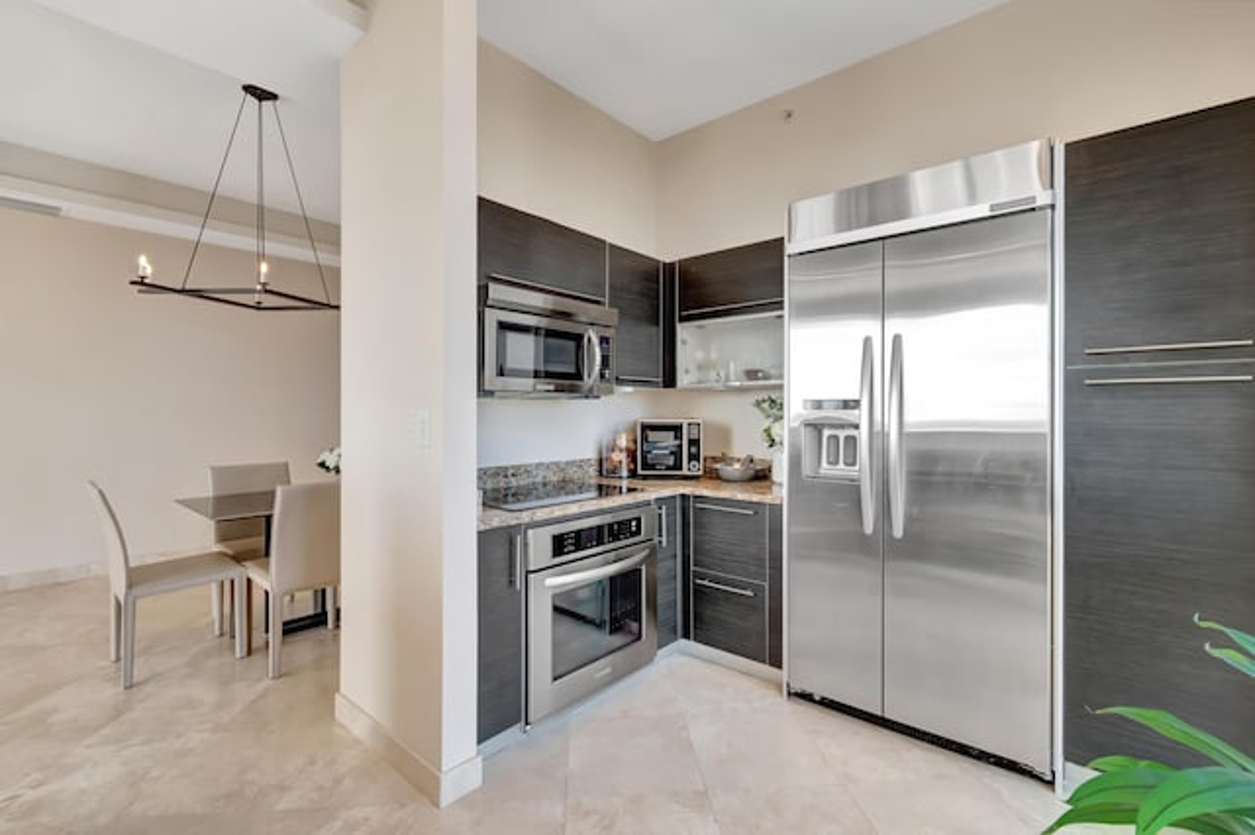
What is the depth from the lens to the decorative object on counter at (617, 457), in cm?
337.3
